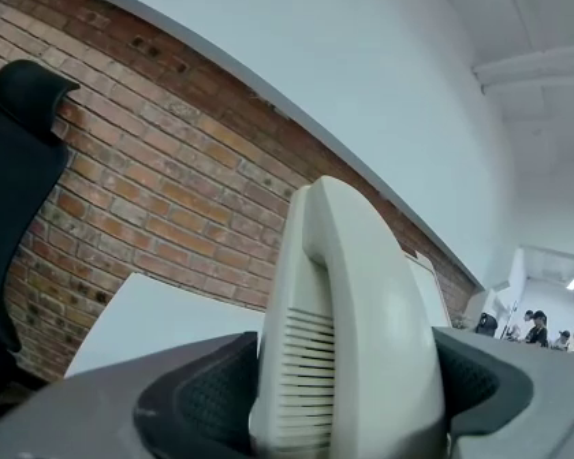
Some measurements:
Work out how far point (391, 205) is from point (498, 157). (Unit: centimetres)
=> Estimated: 160.7 cm.
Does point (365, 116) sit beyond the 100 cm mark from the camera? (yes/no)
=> No.
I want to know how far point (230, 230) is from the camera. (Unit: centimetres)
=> Looks like 71.6 cm.
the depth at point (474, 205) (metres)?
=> Roughly 1.161 m from the viewpoint.
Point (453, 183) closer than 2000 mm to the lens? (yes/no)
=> Yes.
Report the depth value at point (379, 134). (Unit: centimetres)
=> Roughly 71.4 cm from the viewpoint.
